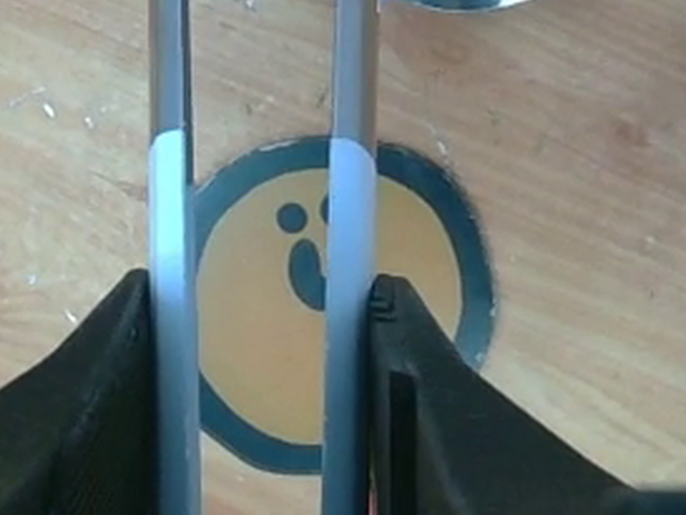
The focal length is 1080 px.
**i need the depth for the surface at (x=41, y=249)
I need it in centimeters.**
around 28.0 centimetres

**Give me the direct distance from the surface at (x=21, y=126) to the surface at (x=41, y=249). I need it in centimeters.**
around 3.3 centimetres

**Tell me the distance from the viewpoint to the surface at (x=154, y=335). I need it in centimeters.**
around 12.2 centimetres

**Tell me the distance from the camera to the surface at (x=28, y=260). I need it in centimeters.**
around 28.1 centimetres

